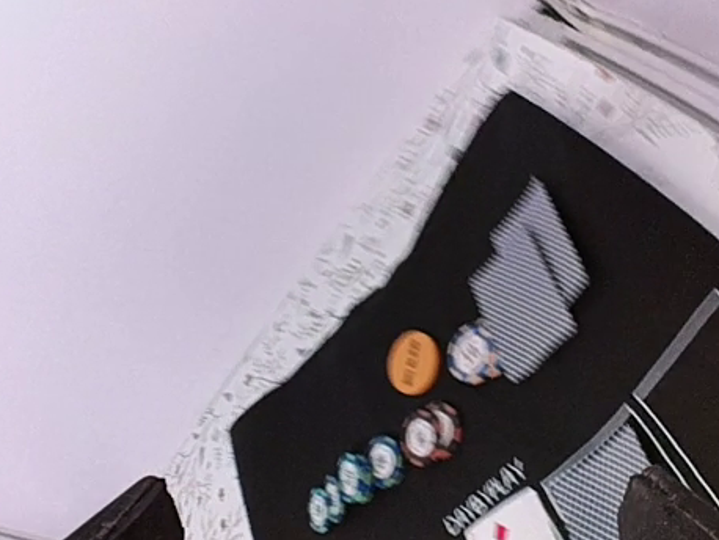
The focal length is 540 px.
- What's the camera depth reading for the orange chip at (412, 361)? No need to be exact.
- 16 inches.
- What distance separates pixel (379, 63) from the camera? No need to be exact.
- 19 inches.
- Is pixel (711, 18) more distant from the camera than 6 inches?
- Yes.
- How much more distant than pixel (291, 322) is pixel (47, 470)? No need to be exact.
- 5 inches.
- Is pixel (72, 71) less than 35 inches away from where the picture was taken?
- Yes.
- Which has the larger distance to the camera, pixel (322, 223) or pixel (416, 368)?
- Pixel (322, 223).
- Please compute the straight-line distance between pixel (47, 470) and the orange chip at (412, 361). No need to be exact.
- 27 inches.
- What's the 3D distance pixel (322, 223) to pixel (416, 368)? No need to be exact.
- 9 inches.
